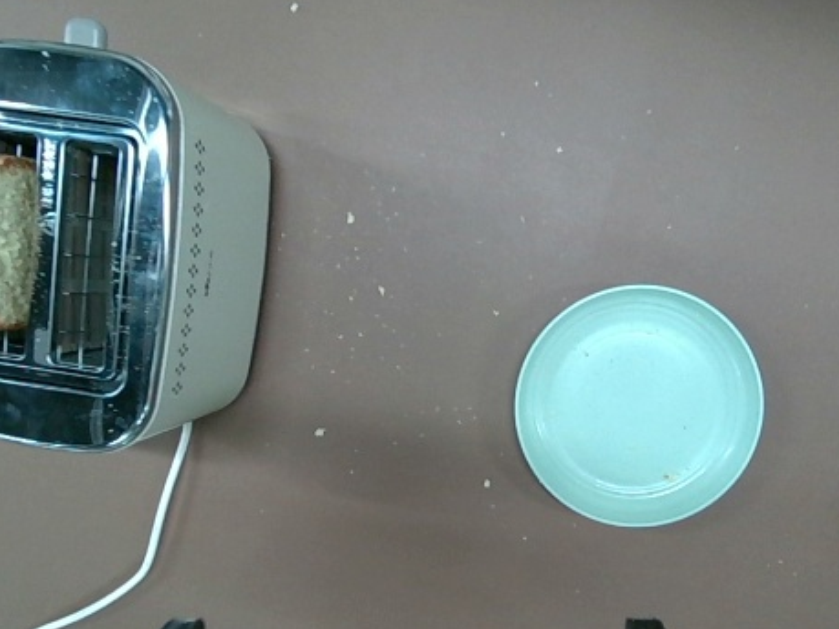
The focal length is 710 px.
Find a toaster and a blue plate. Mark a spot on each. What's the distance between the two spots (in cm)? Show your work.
Toaster: at (134, 348), depth ≈ 43.3 cm
Blue plate: at (637, 403), depth ≈ 58.6 cm
Difference across the image ≈ 34.8 cm
Depth difference = 58.6 − 43.3 = 15.3 cm
Straight-line distance = √(difference across the image² + depth difference²) = √(34.8² + 15.3²) = 38.0 cm
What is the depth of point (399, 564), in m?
0.623
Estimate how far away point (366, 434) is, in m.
0.613
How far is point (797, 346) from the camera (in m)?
0.577
